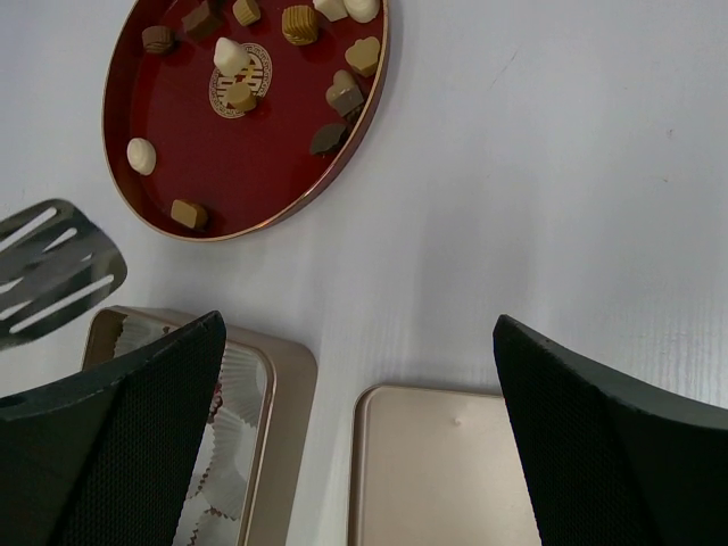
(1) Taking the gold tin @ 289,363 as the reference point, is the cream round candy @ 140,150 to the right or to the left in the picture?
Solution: left
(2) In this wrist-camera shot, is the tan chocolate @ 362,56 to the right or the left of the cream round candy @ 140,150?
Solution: right
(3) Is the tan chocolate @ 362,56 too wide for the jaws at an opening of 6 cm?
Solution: no
